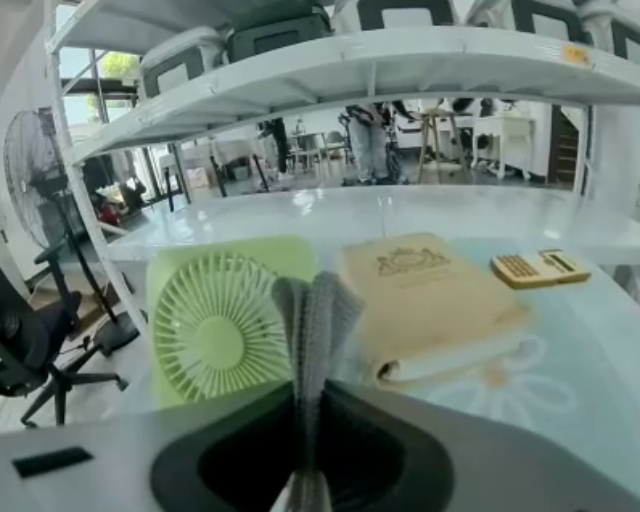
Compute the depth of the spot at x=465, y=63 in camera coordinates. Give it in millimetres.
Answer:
About 420mm
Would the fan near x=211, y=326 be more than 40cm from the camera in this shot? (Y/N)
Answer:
N
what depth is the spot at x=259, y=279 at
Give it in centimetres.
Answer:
About 14.6cm
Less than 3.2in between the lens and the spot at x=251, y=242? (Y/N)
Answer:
N
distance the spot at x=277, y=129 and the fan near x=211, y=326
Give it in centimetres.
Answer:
About 427.4cm
